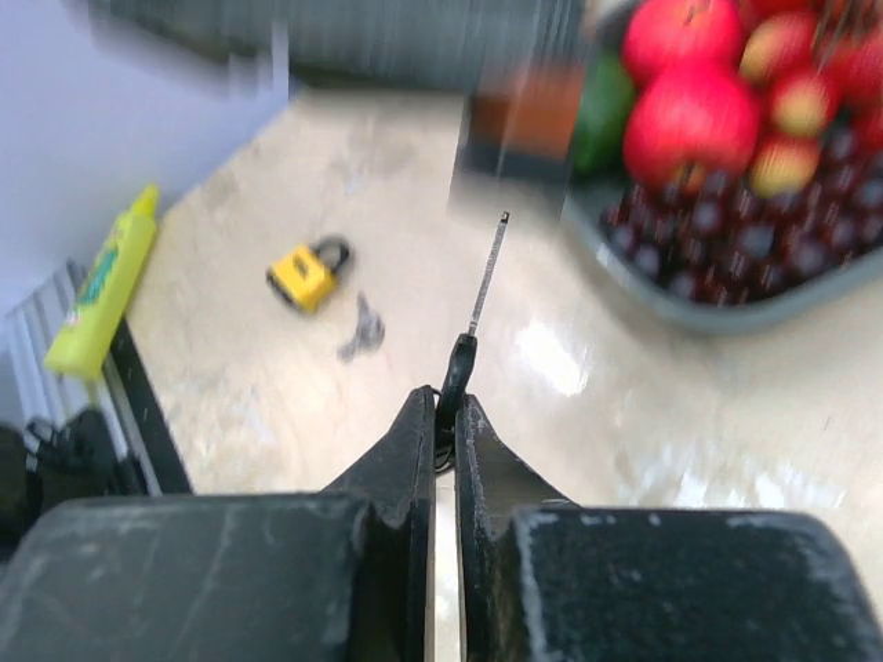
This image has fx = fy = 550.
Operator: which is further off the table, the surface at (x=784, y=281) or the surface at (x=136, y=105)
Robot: The surface at (x=136, y=105)
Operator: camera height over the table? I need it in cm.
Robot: Approx. 34.3 cm
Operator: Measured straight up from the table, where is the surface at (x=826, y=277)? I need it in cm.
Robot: Approx. 5.3 cm
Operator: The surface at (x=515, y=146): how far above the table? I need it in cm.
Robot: Approx. 25.6 cm
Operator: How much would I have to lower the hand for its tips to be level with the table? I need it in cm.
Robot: Approx. 20.7 cm
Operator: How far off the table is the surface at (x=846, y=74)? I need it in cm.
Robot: Approx. 6.2 cm
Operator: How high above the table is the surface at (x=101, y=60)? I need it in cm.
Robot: Approx. 12.6 cm
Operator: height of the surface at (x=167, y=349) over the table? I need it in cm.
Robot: Approx. 0.0 cm
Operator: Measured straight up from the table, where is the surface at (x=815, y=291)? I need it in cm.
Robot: Approx. 6.4 cm
